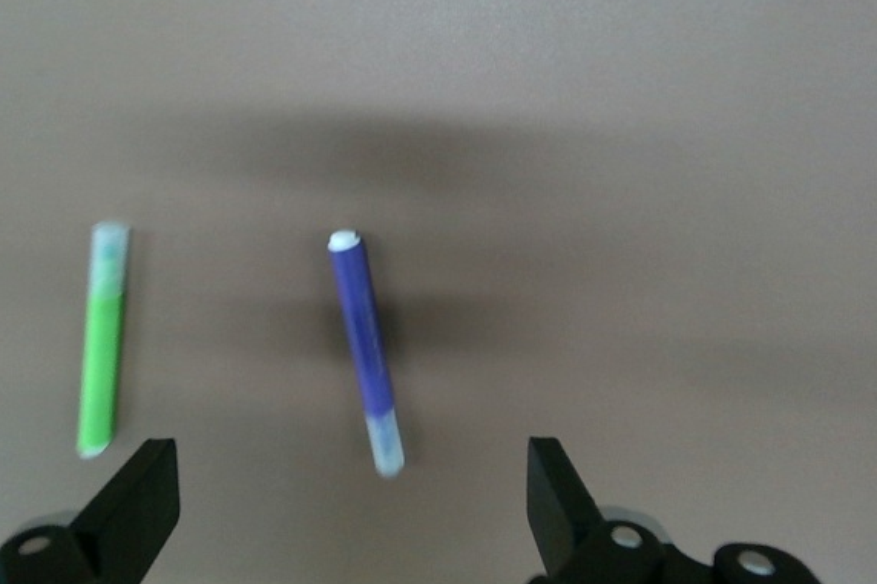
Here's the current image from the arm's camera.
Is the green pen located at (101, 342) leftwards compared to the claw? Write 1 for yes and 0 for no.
1
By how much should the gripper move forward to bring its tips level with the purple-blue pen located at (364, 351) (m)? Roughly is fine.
0.13 m more.
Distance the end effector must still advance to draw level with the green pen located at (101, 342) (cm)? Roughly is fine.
14 cm along the approach axis.
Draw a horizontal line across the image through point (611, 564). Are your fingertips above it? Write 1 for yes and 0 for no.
1.
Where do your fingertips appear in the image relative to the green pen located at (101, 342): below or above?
The fingertips appear below the green pen located at (101, 342) in the image.
